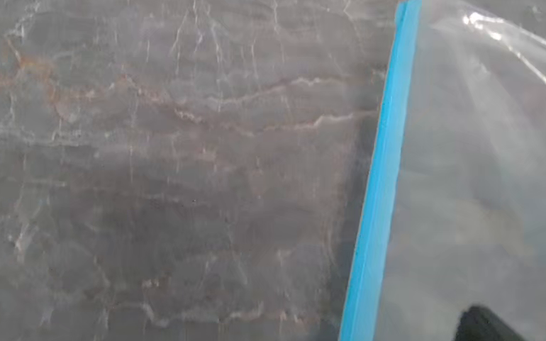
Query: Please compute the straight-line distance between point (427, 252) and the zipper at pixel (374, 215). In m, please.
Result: 0.033 m.
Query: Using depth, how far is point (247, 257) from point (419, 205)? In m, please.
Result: 0.083 m.
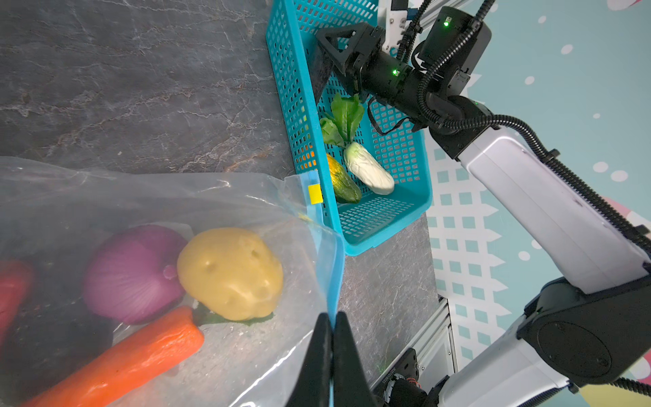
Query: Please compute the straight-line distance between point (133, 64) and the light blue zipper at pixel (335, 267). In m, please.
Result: 0.294 m.
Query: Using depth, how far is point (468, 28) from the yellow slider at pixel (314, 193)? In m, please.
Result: 0.242 m.
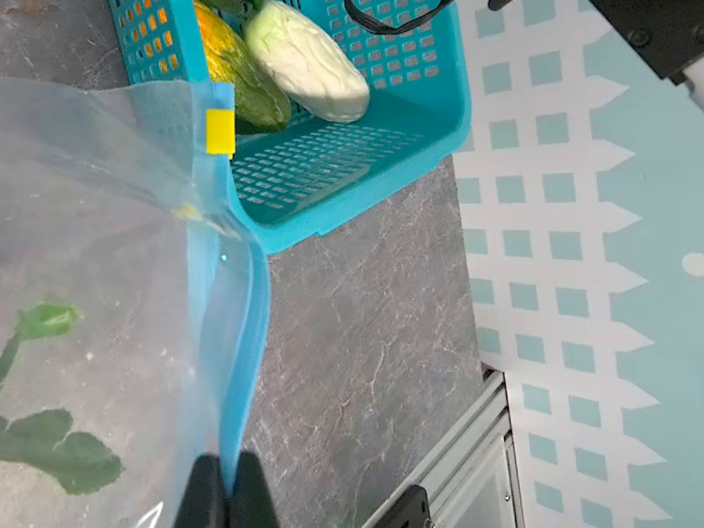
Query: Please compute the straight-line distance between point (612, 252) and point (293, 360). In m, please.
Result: 0.378 m.
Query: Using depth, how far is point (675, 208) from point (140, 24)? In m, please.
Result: 0.534 m.
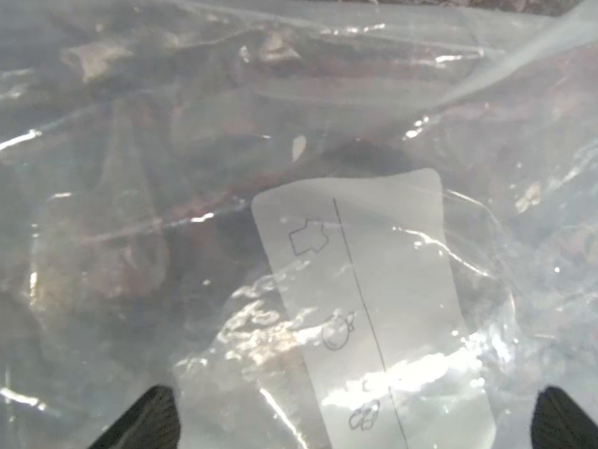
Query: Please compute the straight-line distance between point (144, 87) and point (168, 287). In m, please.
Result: 0.048 m.
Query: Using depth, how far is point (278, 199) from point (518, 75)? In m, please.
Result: 0.082 m.
